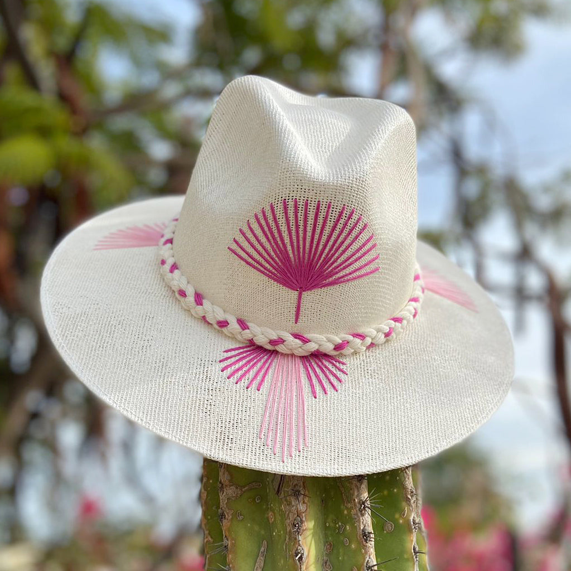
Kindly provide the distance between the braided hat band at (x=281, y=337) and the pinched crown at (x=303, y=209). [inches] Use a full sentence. The distance from the braided hat band at (x=281, y=337) to the pinched crown at (x=303, y=209) is 3.6 in.
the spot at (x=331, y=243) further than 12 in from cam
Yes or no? Yes.
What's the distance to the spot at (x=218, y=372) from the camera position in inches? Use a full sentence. From the lens, the spot at (x=218, y=372) is about 25.4 in away.
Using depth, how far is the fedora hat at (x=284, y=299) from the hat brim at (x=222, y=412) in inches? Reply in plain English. Straight-line distance, the fedora hat at (x=284, y=299) to the hat brim at (x=222, y=412): 3.6 in.
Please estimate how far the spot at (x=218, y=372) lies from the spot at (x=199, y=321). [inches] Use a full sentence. Taking depth into account, the spot at (x=218, y=372) and the spot at (x=199, y=321) are 1.8 in apart.
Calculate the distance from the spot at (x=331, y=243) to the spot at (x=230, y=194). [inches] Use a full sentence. As the crow flies, the spot at (x=331, y=243) to the spot at (x=230, y=194) is 3.2 in.
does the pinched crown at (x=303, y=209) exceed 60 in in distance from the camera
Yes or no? No.
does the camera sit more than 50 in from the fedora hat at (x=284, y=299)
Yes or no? No.
